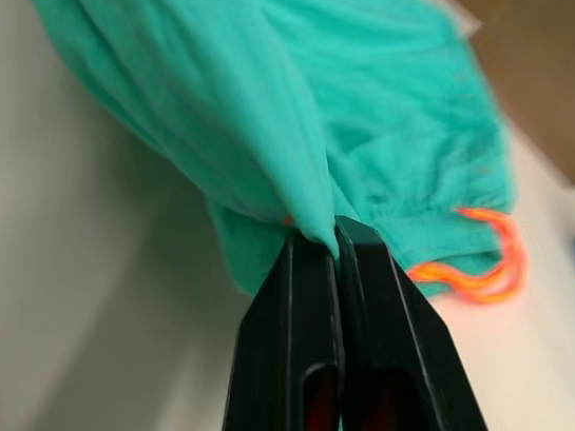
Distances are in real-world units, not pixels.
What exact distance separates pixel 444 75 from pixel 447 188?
0.476 ft

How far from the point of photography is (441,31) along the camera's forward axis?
1.287ft

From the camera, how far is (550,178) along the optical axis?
0.441 meters

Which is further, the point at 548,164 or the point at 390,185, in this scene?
the point at 548,164

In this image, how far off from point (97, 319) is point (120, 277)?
0.017 m

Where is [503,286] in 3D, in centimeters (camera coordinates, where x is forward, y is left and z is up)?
(25.7, -13.7, -4.5)

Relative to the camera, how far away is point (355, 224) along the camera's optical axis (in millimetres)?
78

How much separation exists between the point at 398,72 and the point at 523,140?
0.235 metres

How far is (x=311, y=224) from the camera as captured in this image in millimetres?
76

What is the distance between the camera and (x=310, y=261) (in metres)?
0.070

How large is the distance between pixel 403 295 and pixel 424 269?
0.165 meters

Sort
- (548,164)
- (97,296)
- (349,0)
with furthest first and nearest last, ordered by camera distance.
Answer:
(548,164) > (349,0) > (97,296)

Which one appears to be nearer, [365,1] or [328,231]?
[328,231]

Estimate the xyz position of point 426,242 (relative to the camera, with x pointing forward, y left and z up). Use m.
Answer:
(0.226, -0.077, -0.015)

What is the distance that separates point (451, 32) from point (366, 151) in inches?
9.79

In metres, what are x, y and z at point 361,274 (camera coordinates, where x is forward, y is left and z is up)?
(0.067, -0.012, -0.010)

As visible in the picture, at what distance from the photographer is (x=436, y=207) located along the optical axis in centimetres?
24.7

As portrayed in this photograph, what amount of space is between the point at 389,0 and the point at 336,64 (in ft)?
0.439

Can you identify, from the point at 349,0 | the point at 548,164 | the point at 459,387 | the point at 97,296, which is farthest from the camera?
the point at 548,164

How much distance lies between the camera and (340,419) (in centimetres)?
6.5

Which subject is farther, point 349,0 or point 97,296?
point 349,0

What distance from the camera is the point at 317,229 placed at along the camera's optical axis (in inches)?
2.97

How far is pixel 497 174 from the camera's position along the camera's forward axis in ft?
0.994
